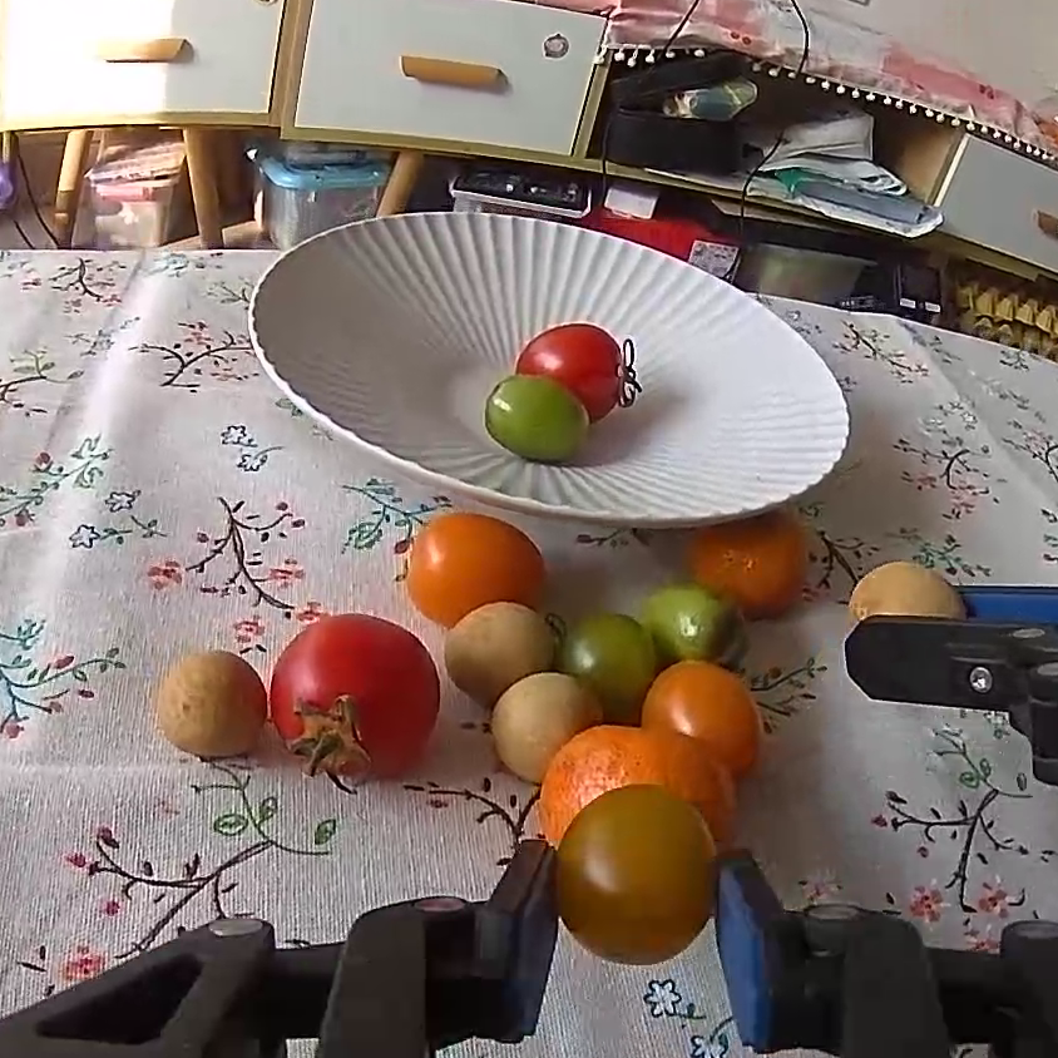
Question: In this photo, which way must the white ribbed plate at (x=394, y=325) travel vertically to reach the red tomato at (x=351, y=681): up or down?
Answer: down

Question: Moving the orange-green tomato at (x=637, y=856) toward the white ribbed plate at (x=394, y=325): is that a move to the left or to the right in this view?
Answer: left

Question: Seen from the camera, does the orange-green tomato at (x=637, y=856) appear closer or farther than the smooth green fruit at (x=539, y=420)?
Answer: closer

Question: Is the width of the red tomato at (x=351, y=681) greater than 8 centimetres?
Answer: no

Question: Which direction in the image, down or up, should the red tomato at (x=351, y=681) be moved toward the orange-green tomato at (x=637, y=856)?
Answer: down

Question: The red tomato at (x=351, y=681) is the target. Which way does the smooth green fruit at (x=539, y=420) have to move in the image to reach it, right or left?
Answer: left

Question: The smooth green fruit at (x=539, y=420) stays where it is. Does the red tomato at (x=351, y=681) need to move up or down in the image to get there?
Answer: up

